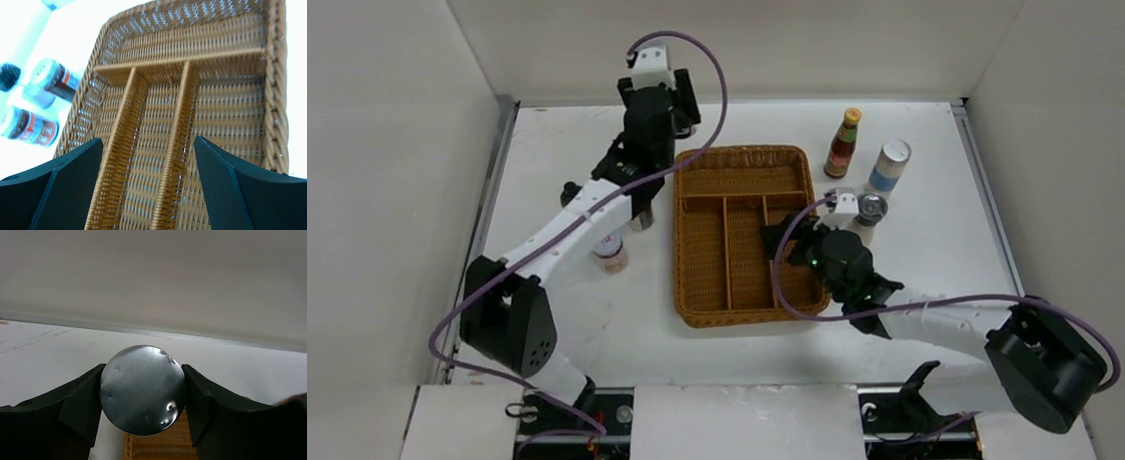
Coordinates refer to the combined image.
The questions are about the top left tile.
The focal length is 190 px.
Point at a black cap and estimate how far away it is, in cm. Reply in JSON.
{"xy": [7, 77], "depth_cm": 37.9}
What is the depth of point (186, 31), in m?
0.325
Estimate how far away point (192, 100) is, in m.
0.253
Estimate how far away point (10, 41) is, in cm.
63.7
